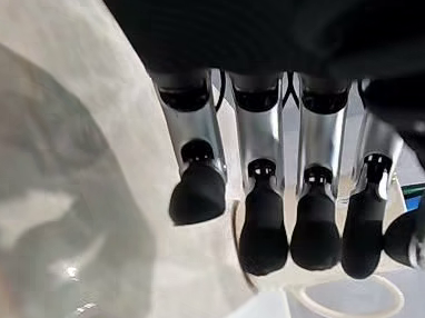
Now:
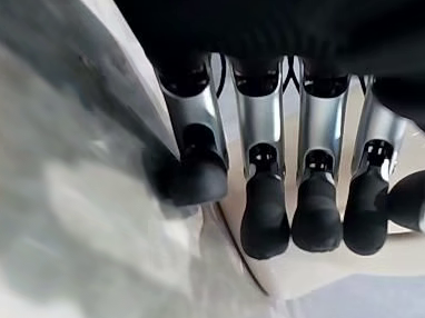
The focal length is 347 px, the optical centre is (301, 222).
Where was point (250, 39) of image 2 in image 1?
on the gripper
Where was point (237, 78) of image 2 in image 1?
on the gripper
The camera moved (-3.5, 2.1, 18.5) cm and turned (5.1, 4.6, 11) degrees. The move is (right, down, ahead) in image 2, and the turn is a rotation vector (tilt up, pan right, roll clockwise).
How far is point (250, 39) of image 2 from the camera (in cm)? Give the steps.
In image 1: it moves with the camera, so can't triangulate
Depth ~ 7.2 cm
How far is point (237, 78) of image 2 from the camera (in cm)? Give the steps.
In image 1: it moves with the camera, so can't triangulate
Depth ~ 11.9 cm
